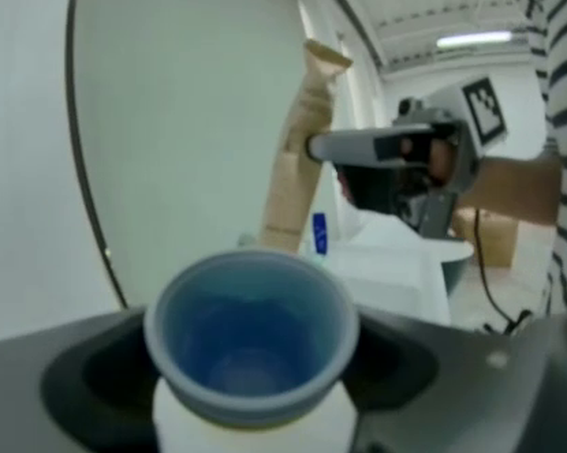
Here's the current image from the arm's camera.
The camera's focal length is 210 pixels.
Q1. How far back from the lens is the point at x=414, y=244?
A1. 109.4 centimetres

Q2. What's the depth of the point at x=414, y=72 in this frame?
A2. 310.9 centimetres

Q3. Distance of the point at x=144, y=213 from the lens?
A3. 42.3 centimetres

